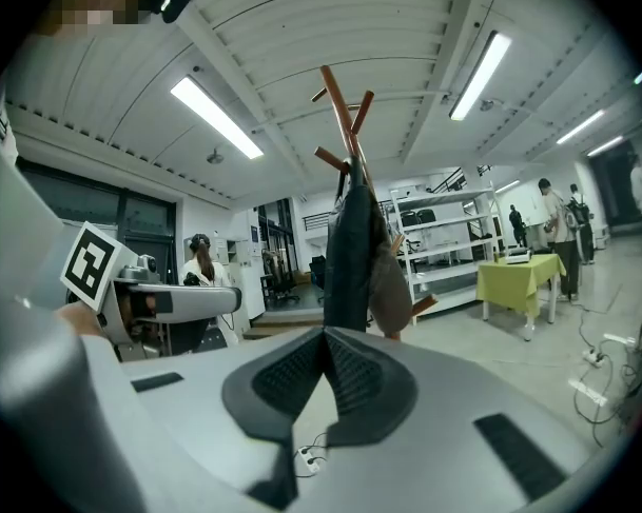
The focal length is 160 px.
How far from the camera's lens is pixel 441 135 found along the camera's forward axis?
1.820 m

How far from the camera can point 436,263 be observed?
4723 mm

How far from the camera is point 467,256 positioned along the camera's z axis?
12.440 feet

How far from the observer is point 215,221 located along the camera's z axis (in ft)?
9.478

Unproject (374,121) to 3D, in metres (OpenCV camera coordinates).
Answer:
(0.696, -1.759, 1.626)

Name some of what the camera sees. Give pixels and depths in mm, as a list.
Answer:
- distant umbrella (350, 257): 214 mm

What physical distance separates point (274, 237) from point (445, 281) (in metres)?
4.455

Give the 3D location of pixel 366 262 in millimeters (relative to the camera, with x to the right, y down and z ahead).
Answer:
(64, 9, 220)

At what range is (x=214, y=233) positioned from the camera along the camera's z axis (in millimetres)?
2313

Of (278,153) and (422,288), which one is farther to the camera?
(422,288)

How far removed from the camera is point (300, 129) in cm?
165.7

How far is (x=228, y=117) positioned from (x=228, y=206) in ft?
8.181

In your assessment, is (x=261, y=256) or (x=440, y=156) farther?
(x=261, y=256)

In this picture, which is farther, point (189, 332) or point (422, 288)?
point (422, 288)

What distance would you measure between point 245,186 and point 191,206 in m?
1.080

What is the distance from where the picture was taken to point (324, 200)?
5.242 meters

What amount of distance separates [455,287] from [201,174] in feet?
16.278

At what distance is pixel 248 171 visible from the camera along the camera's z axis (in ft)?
7.730
